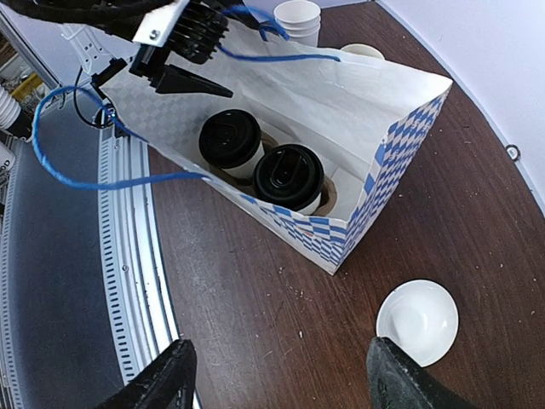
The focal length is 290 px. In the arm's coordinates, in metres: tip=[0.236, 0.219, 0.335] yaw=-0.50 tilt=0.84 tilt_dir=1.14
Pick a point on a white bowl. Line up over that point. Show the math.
White bowl: at (417, 317)
Going straight down, the gripper lands at: (299, 333)
Error right in the image ≈ 0.174 m
Error up in the image ≈ 0.007 m
Image right, in the arm's axes = (cos(yaw), sin(yaw)) = (cos(-0.50), sin(-0.50)) = (0.878, -0.479)
Image up, in the arm's axes = (-sin(yaw), cos(yaw)) = (0.479, 0.878)
Move = error right × image right + error up × image up = 0.174 × (0.878, -0.479) + 0.007 × (0.479, 0.878) = (0.156, -0.077) m
Goal = tip + move = (0.236, 0.219) + (0.156, -0.077) = (0.392, 0.142) m
Distance to move = √(0.156² + (-0.077)²) = 0.174 m
Lined up to begin with (within 0.02 m)? 0.174 ≥ 0.02, so no
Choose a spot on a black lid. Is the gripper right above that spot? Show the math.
Black lid: at (230, 140)
Going straight down, the gripper lands at: (299, 333)
Error right in the image ≈ -0.081 m
Error up in the image ≈ 0.245 m
Image right, in the arm's axes = (cos(yaw), sin(yaw)) = (cos(-0.50), sin(-0.50)) = (0.878, -0.479)
Image up, in the arm's axes = (-sin(yaw), cos(yaw)) = (0.479, 0.878)
Move = error right × image right + error up × image up = -0.081 × (0.878, -0.479) + 0.245 × (0.479, 0.878) = (0.046, 0.254) m
Goal = tip + move = (0.236, 0.219) + (0.046, 0.254) = (0.282, 0.473) m
Distance to move = √(0.046² + 0.254²) = 0.258 m
Lined up (within 0.02 m)? 0.258 ≥ 0.02, so no
